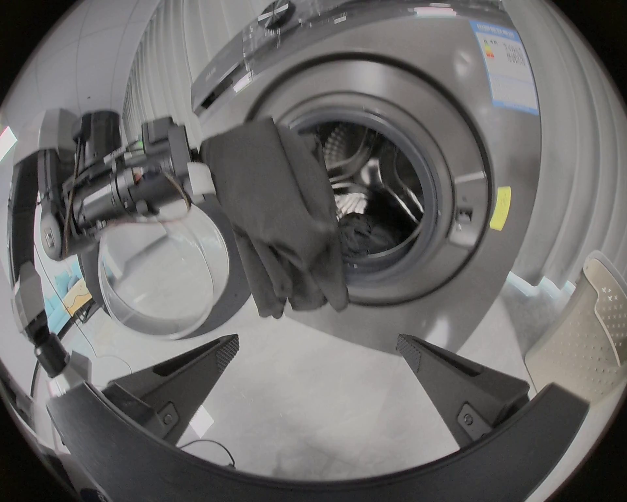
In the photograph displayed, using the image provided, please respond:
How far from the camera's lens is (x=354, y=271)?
367 millimetres

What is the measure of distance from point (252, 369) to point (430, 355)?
2.128ft

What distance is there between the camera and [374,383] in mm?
401

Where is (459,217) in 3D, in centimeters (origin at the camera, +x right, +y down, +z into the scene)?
(19.4, -4.5, 18.1)

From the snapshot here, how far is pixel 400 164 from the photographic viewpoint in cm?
40.9

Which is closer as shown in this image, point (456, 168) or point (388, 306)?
point (456, 168)

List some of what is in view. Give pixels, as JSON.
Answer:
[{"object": "garment", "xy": [274, 210]}]

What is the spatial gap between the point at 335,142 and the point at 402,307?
19.60 inches

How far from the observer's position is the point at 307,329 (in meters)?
0.622

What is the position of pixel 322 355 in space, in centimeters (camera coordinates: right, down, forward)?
(3.1, 35.3, 52.0)

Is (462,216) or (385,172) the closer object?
(462,216)

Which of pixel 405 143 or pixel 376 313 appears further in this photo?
pixel 376 313

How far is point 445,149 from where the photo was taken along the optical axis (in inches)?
5.87

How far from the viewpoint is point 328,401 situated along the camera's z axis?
0.387 m

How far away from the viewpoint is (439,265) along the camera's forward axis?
0.762 feet

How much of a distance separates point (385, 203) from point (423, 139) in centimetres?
31.6

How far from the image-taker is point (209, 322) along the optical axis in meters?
0.375

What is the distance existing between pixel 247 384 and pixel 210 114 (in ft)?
2.559
